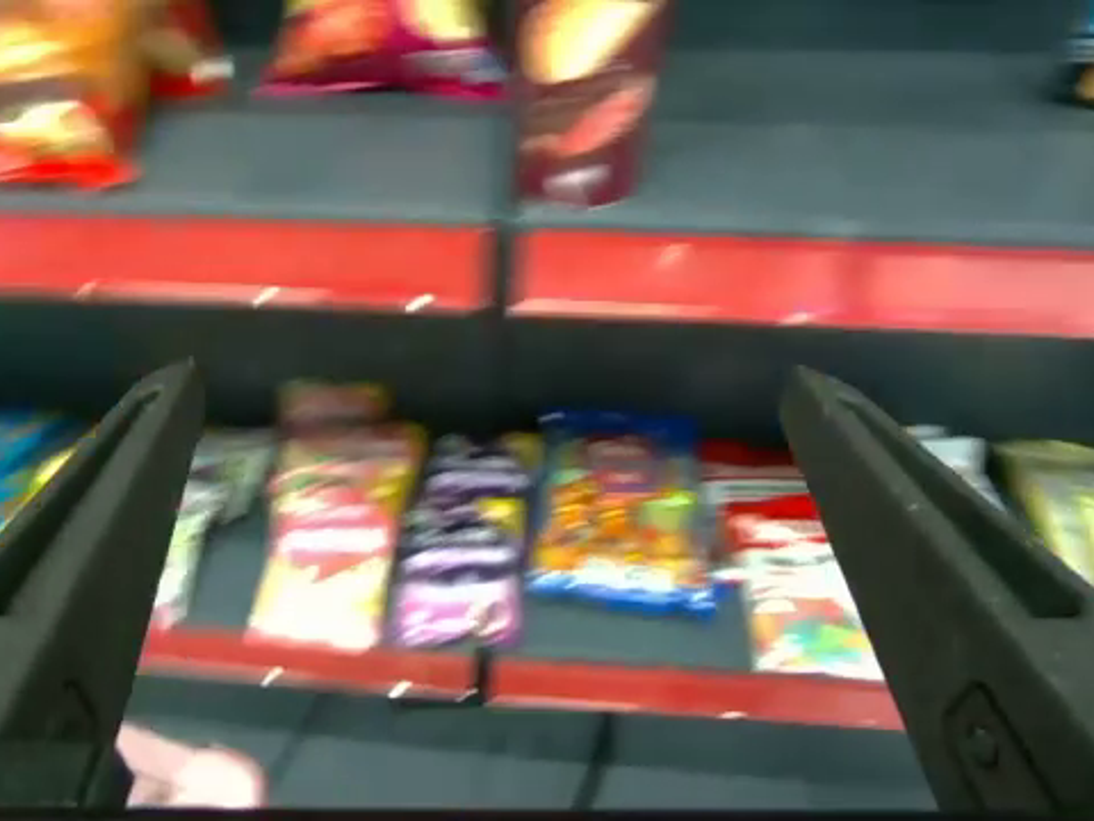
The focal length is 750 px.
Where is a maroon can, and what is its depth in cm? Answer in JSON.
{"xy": [591, 42], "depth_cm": 32.7}
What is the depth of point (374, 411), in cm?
83.7
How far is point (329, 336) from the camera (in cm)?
79.6
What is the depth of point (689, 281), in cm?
36.2
